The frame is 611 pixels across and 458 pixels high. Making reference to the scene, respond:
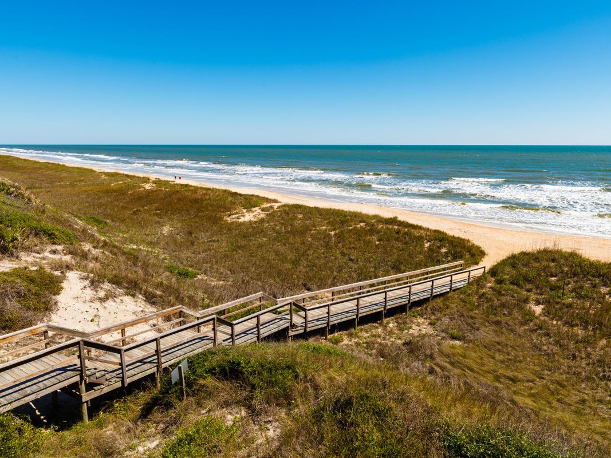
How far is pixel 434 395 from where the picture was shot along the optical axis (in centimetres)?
722

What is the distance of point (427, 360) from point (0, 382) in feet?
32.2

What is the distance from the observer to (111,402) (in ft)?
24.4

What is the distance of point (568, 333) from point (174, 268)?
15.7m

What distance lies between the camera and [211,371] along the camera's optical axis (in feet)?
24.4

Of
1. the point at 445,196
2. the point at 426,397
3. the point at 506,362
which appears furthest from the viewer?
the point at 445,196

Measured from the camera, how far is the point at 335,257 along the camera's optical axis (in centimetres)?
2049

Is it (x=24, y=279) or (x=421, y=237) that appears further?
(x=421, y=237)

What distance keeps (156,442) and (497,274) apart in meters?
15.6

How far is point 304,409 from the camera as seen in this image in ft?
21.0

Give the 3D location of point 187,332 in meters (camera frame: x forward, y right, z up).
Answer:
(9.90, -3.23, -2.84)

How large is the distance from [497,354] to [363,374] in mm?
5916

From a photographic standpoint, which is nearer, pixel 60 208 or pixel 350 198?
pixel 60 208

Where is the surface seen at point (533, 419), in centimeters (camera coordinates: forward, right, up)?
(760, 488, -408)

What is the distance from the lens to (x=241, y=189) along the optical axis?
53.5 m

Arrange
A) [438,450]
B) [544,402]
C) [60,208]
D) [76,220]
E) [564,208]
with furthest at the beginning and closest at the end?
1. [564,208]
2. [60,208]
3. [76,220]
4. [544,402]
5. [438,450]

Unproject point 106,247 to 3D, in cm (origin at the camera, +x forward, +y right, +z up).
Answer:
(1706, -935, -88)

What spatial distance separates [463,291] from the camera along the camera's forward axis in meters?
15.5

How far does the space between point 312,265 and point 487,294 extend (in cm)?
834

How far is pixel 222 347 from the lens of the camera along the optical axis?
849 cm

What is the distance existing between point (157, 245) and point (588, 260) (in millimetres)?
22641

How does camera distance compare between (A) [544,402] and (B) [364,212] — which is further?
(B) [364,212]

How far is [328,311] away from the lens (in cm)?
1174
